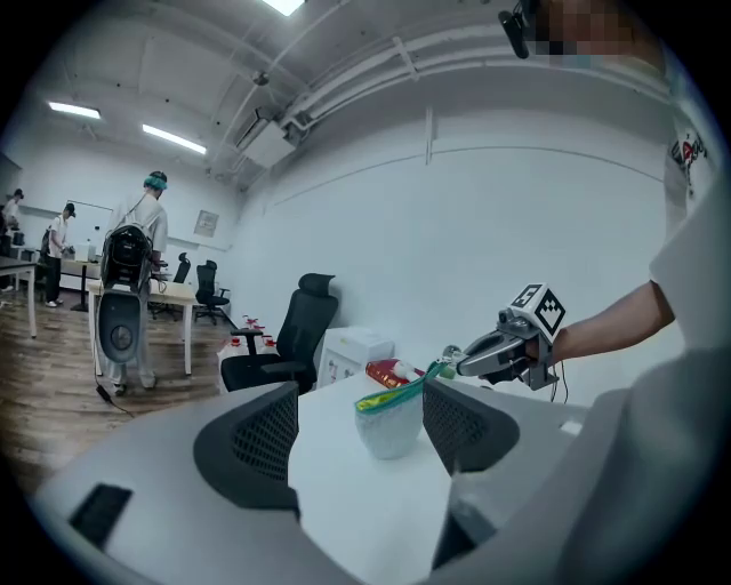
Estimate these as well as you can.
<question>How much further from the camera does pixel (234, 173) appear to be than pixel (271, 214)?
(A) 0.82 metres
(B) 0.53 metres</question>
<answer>B</answer>
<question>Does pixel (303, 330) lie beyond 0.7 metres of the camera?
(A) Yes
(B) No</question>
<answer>A</answer>
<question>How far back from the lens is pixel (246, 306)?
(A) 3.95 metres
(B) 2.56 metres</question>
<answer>B</answer>
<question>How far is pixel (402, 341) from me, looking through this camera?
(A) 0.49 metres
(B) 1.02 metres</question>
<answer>B</answer>
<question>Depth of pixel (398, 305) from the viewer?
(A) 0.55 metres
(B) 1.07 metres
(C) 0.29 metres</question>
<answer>B</answer>
